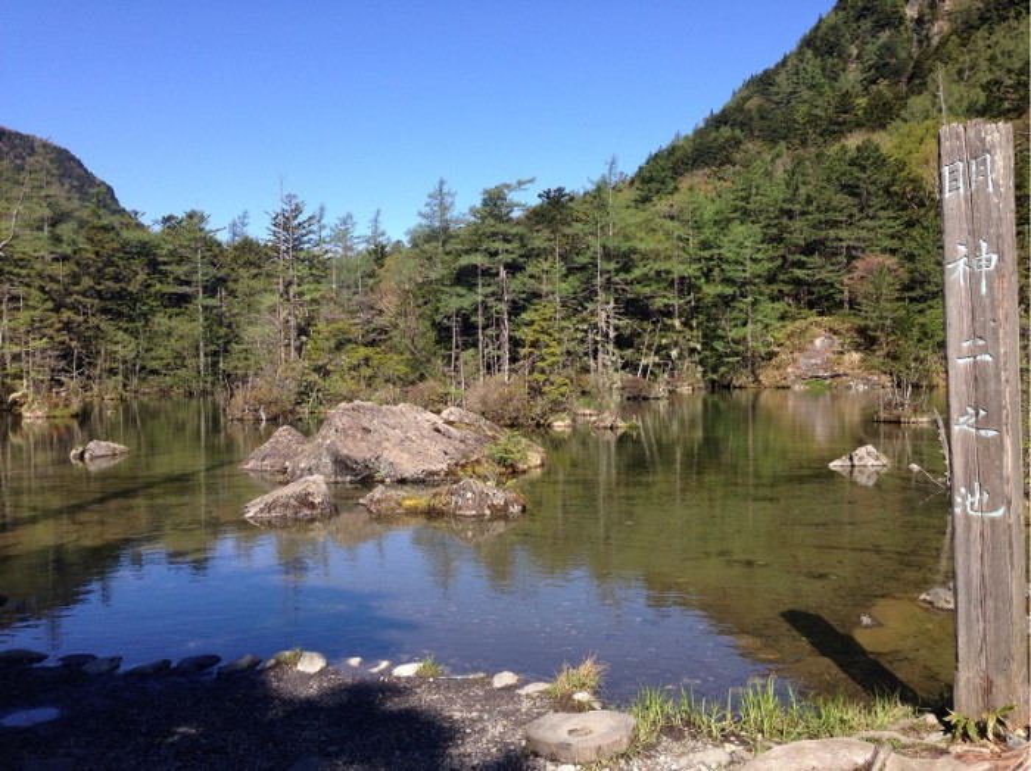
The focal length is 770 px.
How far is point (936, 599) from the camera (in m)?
7.746
